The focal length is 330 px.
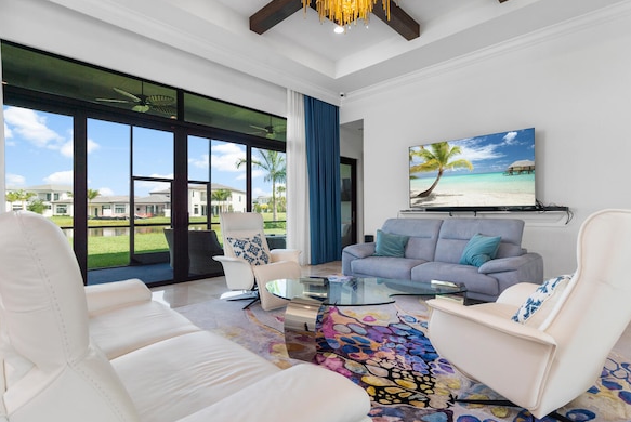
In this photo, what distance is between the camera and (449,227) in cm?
407

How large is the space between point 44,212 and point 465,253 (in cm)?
444

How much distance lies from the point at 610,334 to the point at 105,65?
4.76 meters

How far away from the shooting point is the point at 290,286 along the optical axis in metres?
2.71

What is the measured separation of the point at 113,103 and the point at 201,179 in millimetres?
1375

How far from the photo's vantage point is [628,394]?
1.68 m

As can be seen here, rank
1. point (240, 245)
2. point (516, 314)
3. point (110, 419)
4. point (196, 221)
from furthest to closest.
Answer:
point (196, 221)
point (240, 245)
point (516, 314)
point (110, 419)

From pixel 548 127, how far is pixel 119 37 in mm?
5098

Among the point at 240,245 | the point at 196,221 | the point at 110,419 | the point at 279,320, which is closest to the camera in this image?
the point at 110,419

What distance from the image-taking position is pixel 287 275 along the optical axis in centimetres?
333

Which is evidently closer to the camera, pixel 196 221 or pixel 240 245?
pixel 240 245

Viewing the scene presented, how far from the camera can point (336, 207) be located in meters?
6.24

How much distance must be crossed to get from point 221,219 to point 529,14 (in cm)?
405

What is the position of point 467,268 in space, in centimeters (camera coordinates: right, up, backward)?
(152, -58, -330)

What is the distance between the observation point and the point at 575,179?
3687 mm

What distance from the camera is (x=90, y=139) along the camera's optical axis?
12.6 ft

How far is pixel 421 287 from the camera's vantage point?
103 inches

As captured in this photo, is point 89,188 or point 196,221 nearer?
point 89,188

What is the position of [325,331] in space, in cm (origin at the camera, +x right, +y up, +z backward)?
(8, -94, -262)

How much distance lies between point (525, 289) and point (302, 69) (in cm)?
419

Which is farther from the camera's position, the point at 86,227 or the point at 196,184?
the point at 196,184

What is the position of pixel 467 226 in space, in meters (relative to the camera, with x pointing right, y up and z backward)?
(1.80, -0.18, -3.91)

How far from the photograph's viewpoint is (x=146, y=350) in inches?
55.7
